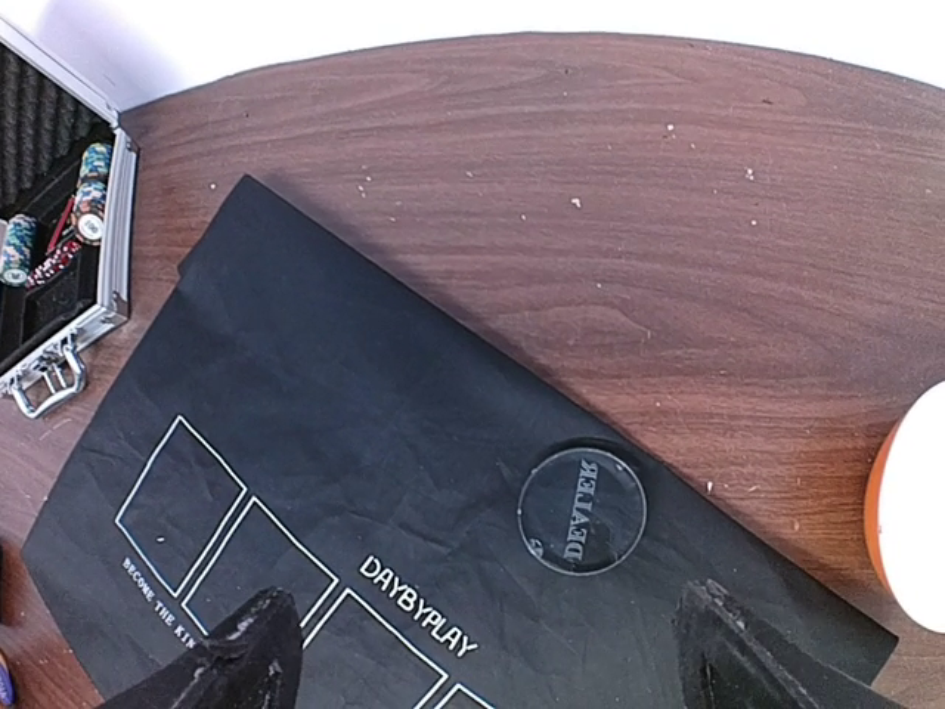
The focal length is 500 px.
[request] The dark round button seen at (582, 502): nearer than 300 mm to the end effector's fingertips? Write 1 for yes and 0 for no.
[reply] 1
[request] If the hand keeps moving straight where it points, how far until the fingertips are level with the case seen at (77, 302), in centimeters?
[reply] About 25.0 cm along the axis.
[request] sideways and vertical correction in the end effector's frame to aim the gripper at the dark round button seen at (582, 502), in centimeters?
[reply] It's 4.7 cm to the right and 6.7 cm down in the gripper's frame.
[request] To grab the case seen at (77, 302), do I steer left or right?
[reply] The case seen at (77, 302)? left.
